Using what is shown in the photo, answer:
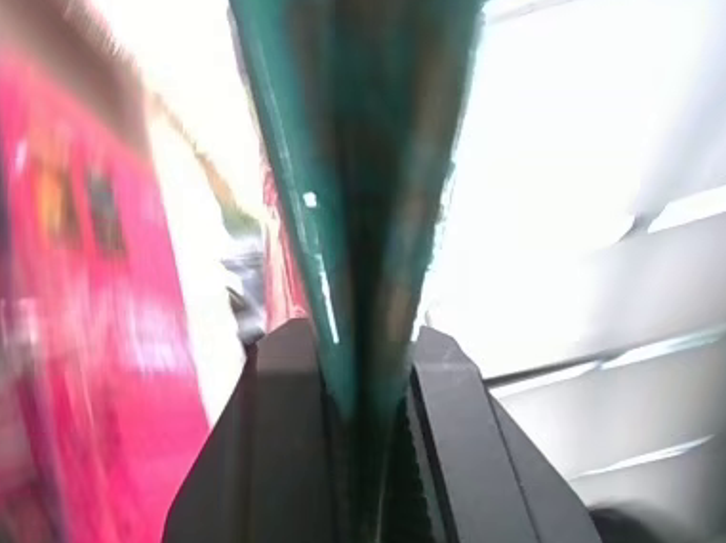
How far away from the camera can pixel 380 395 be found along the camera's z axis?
0.236 ft

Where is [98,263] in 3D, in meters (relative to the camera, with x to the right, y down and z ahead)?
(-0.088, -0.003, 0.242)

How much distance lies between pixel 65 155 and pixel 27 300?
0.219 feet

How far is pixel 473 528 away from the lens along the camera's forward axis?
6.2 centimetres

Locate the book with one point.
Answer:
[361,90]

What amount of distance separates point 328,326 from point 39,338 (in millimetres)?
147

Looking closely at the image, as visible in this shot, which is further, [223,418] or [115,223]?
[115,223]

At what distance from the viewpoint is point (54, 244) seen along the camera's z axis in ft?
0.70

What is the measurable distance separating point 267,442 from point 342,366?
1.1 centimetres

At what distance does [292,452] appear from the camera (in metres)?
0.07

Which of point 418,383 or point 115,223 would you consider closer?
point 418,383

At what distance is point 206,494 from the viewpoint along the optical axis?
0.205 feet

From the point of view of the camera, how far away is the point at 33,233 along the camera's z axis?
0.20 meters

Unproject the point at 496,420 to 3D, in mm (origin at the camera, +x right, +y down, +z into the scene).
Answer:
(12, 14, 71)

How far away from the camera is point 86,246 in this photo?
0.24m

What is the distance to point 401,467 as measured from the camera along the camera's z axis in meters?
0.07

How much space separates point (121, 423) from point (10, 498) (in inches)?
1.80
